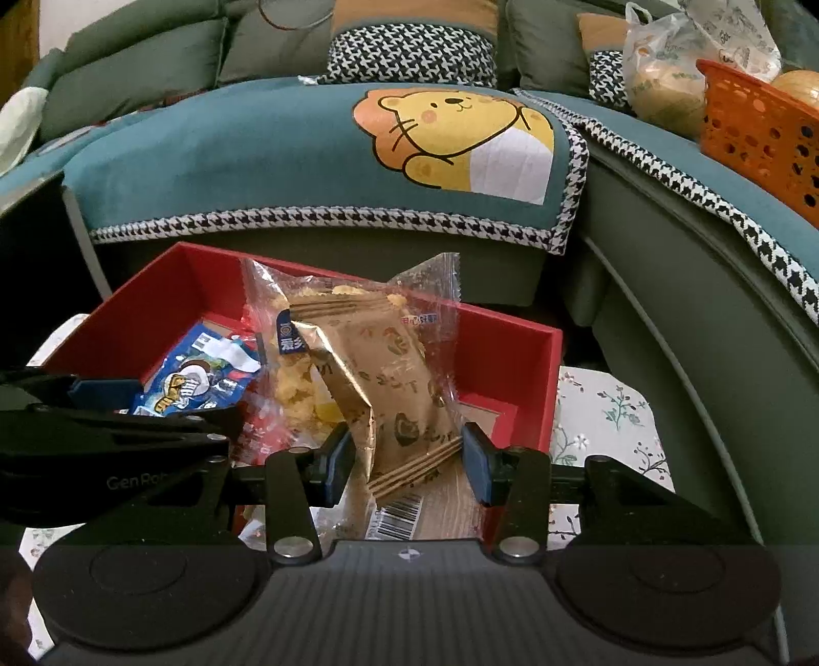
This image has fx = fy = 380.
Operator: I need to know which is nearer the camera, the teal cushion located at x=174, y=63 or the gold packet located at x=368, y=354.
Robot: Comparing the teal cushion located at x=174, y=63 and the gold packet located at x=368, y=354, the smaller distance from the camera belongs to the gold packet.
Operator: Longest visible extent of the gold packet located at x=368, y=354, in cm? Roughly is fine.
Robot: Based on the photo, the length of the gold packet located at x=368, y=354 is estimated at 8 cm.
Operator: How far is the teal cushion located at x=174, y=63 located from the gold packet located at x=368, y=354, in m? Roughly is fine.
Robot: The estimated distance from the gold packet located at x=368, y=354 to the teal cushion located at x=174, y=63 is 1.22 m.
